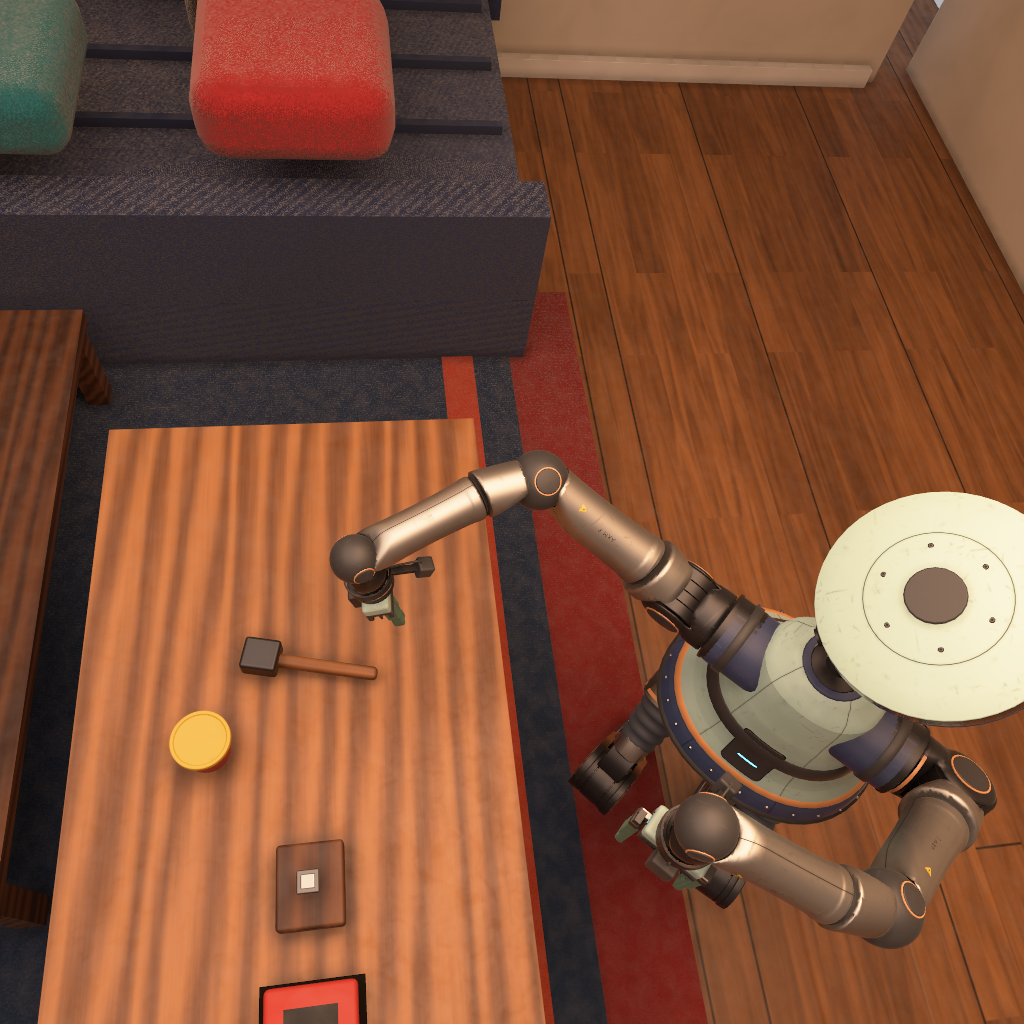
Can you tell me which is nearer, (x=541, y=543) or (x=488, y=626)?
(x=488, y=626)

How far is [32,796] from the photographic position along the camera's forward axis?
203.5 cm

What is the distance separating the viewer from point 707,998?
2010 mm

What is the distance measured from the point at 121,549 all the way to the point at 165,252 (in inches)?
42.30

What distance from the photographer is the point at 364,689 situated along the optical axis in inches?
58.14

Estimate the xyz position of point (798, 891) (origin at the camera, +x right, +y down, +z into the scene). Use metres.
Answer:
(0.306, 0.406, 0.933)

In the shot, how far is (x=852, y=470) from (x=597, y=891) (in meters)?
1.54

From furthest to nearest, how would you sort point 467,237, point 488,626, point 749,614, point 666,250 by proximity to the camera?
point 666,250
point 467,237
point 488,626
point 749,614

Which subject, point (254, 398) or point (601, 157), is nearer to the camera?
point (254, 398)

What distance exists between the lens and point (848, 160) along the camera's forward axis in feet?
11.69

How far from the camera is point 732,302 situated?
121.99 inches

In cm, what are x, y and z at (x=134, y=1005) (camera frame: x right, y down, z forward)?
(-52.8, 69.0, 122.1)

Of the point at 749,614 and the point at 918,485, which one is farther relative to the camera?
the point at 918,485

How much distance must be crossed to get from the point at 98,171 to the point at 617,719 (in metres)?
2.00

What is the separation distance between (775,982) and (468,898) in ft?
3.63

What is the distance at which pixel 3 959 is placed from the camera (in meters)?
1.87

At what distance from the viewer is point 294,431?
1710 mm

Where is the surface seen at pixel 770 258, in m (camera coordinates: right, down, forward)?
(0.956, -0.938, 3.231)

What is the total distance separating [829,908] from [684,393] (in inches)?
82.84

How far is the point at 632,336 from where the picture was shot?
116.80 inches

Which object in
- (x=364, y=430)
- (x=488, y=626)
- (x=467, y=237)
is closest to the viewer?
(x=488, y=626)

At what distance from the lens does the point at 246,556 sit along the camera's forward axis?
1.57m

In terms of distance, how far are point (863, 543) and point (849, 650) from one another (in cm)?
13.7
